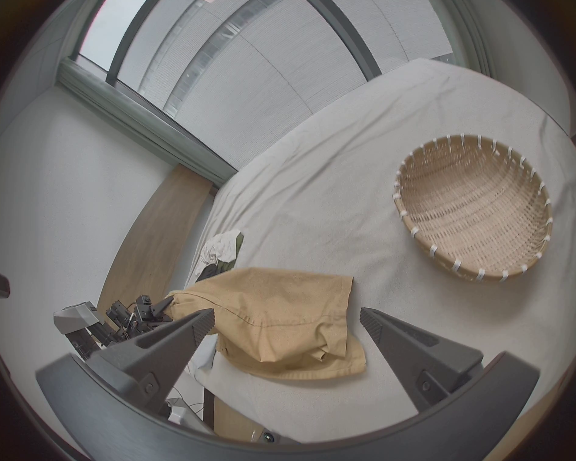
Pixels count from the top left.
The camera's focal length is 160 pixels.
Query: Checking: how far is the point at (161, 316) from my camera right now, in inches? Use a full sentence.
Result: Seen from the camera, the point at (161, 316) lies at a depth of 11.9 inches.
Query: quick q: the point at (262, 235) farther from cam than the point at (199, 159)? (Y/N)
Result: N
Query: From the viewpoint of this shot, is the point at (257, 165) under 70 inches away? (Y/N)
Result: Y
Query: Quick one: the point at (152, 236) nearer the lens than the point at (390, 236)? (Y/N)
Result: N
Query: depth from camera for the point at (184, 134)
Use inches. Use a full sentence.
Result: From where the picture was taken, the point at (184, 134) is about 41.2 inches away.
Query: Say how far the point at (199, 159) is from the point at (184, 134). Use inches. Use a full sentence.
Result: In the real scene, the point at (199, 159) and the point at (184, 134) are separated by 9.7 inches, point to point.
